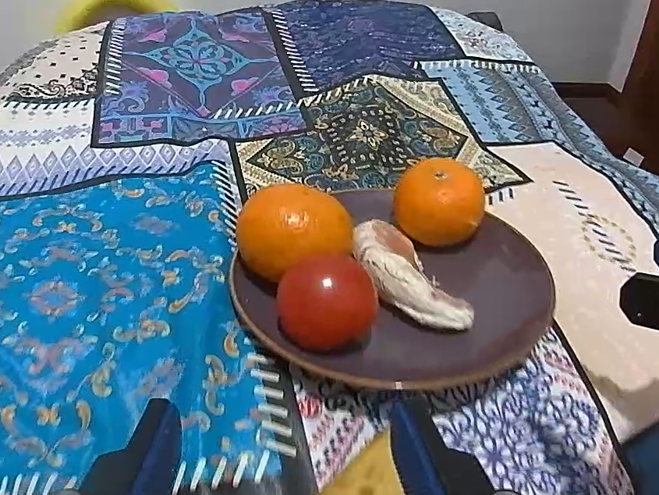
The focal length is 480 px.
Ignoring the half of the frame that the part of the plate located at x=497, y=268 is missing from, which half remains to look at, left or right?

right

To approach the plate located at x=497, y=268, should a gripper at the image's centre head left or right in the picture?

right

